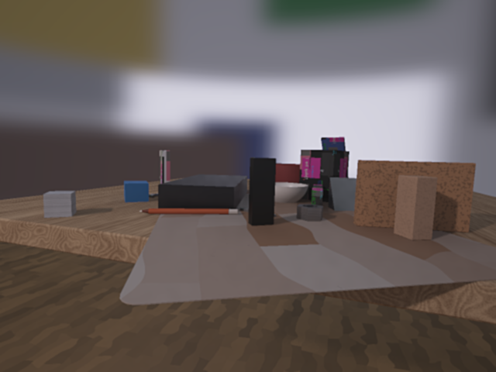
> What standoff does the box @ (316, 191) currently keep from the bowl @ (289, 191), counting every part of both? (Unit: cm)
1.0cm.
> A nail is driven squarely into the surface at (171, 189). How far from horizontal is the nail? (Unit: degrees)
1 degree.
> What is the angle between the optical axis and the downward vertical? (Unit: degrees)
84 degrees.
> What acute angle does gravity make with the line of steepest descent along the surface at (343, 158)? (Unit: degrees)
0 degrees.
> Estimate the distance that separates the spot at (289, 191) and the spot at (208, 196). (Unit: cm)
15.2cm.
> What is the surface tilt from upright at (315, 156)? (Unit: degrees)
0 degrees.
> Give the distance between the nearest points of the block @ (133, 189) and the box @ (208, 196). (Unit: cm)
4.4cm.
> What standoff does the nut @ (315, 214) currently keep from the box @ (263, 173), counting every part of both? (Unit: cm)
4.7cm.
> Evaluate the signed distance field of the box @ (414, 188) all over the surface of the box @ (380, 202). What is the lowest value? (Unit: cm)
1.9cm.
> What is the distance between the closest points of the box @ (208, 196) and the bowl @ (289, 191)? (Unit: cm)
3.5cm.
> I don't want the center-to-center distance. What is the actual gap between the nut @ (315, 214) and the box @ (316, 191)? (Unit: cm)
4.6cm.
